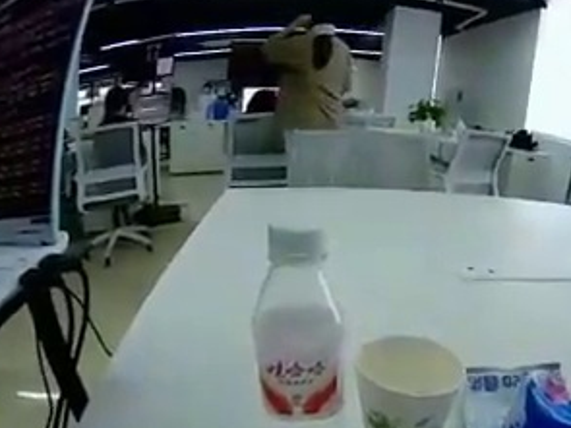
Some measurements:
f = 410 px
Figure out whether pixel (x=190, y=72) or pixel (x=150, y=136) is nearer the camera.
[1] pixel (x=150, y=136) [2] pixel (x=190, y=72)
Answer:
[1]
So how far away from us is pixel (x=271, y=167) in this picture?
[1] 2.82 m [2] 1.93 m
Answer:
[1]
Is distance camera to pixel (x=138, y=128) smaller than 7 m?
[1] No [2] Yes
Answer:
[2]
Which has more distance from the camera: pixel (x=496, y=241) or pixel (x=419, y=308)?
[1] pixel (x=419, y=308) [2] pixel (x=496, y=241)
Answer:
[2]
